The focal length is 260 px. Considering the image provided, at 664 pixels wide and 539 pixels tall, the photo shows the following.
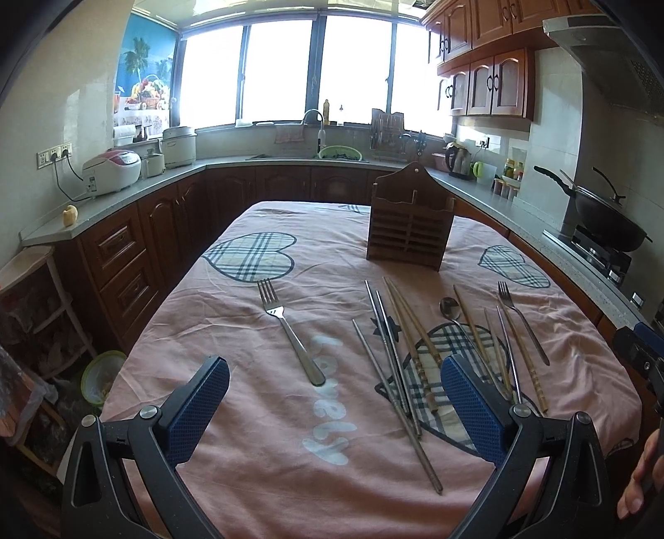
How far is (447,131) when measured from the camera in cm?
205.5

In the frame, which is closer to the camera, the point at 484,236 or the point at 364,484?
the point at 364,484

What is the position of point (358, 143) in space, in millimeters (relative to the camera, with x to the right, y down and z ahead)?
(221, -1246, 2075)

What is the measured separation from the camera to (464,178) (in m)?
1.66

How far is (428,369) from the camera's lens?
0.877ft

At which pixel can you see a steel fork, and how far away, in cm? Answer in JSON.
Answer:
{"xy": [291, 328], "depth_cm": 30.8}

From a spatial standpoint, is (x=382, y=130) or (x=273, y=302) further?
(x=382, y=130)

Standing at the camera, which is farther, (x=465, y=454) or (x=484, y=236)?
(x=484, y=236)

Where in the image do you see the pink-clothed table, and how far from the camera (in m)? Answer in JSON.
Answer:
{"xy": [249, 435], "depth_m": 0.183}

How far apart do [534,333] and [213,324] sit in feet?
1.50

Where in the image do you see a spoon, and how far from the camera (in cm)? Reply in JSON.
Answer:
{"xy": [450, 311], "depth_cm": 35.0}

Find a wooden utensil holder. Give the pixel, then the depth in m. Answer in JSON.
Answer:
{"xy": [409, 220], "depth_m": 0.434}

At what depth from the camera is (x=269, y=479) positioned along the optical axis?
0.506ft

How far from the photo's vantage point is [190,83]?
1632 millimetres

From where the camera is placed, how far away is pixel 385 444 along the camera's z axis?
0.19 meters

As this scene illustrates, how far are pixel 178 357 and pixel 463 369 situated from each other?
27.9cm

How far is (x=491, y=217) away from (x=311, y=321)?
0.89m

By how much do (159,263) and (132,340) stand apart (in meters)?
0.40

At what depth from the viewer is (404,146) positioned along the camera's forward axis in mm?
2062

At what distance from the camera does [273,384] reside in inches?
9.14

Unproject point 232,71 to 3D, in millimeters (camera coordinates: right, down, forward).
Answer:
(-960, -1992, 1685)
